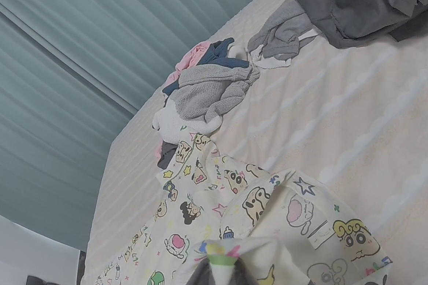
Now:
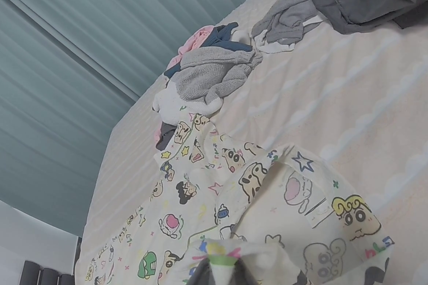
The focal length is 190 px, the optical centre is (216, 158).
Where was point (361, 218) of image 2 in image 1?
[361, 241]
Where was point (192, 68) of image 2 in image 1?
[190, 86]
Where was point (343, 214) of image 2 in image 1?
[344, 236]
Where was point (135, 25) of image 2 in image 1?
[130, 39]
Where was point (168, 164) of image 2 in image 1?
[170, 183]
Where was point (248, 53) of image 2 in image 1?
[246, 70]
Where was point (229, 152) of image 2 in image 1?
[231, 173]
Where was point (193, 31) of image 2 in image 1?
[189, 45]
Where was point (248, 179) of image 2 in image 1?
[251, 203]
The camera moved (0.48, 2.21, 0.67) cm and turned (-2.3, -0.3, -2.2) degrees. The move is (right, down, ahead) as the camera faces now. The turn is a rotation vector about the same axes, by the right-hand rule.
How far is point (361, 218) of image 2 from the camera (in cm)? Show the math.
Match in image 1: (361, 241)
Lens distortion: too large to triangulate
Estimated depth ≈ 12.6 cm
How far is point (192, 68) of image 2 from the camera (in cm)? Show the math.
Match in image 1: (190, 86)
Lens distortion: too large to triangulate
Estimated depth ≈ 41.5 cm
